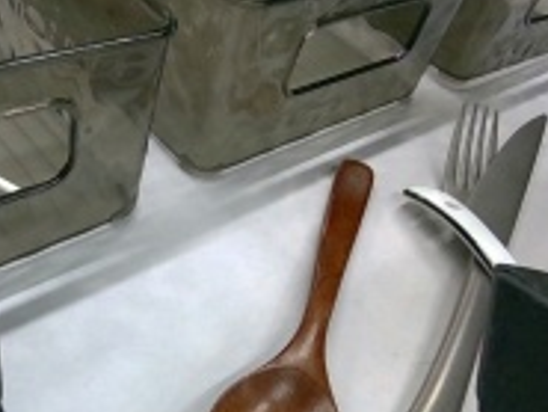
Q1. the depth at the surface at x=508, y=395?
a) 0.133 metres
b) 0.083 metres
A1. b) 0.083 metres

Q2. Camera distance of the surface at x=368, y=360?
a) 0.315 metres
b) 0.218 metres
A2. b) 0.218 metres

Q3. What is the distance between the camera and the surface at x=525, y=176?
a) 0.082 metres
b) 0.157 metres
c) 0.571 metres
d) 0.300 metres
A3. d) 0.300 metres

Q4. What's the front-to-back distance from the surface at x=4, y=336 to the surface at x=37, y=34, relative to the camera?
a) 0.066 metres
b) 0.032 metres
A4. a) 0.066 metres

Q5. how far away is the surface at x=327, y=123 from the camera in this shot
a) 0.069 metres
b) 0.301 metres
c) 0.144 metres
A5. b) 0.301 metres

